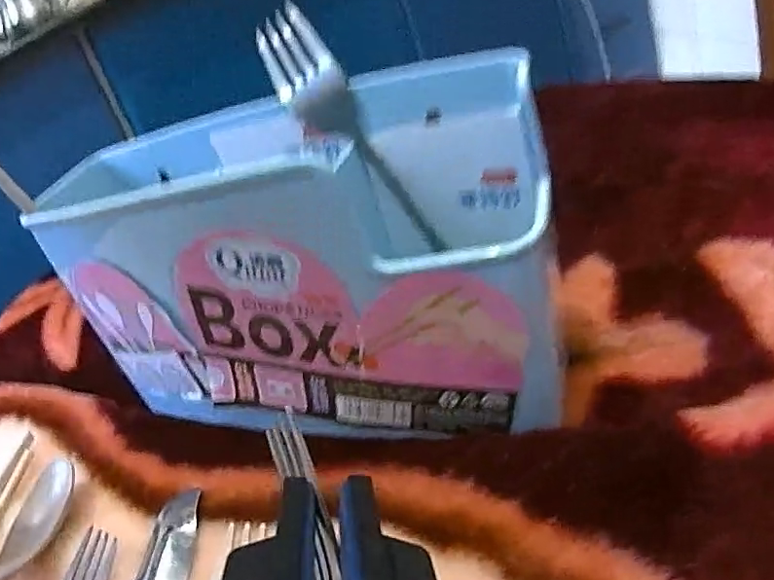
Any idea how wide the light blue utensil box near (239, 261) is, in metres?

0.125

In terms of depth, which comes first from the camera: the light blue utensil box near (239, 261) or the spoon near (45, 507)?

light blue utensil box

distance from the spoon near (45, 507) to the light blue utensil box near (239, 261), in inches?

5.4

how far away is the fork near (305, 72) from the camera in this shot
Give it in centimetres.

19.4

